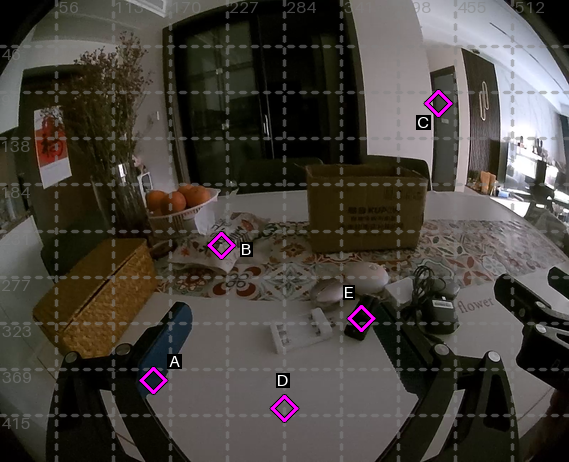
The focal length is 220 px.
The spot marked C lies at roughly 230.0 cm from the camera.
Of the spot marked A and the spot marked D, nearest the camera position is the spot marked A.
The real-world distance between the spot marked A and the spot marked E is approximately 24.4 cm.
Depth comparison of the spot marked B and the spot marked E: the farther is the spot marked B.
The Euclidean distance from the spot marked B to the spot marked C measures 393.0 cm.
